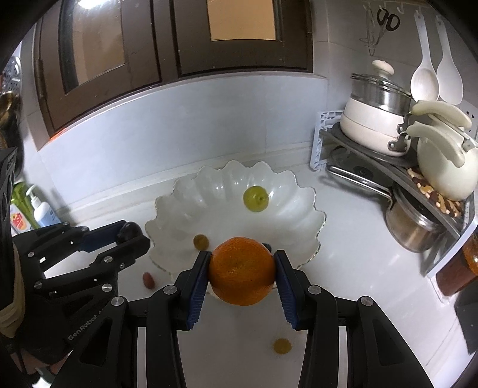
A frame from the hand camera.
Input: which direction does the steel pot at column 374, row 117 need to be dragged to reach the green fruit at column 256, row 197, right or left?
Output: left
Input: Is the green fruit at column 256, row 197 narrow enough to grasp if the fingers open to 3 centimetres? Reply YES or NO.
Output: NO
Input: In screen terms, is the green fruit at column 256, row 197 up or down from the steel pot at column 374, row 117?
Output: down
